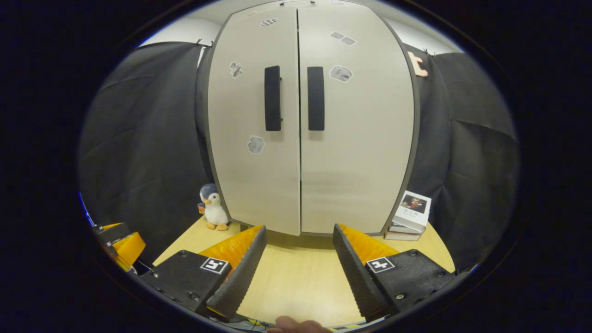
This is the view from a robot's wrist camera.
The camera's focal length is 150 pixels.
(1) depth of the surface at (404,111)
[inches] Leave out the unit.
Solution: 8.8
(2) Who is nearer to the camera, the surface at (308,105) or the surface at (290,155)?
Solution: surface at (308,105)
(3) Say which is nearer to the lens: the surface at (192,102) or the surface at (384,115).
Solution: surface at (384,115)
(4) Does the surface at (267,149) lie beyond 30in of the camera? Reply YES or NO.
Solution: NO
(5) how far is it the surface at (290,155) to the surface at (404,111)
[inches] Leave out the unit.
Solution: 10.8
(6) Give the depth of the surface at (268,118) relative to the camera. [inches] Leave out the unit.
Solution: 11.2
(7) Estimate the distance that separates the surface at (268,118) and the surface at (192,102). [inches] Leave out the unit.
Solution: 37.9
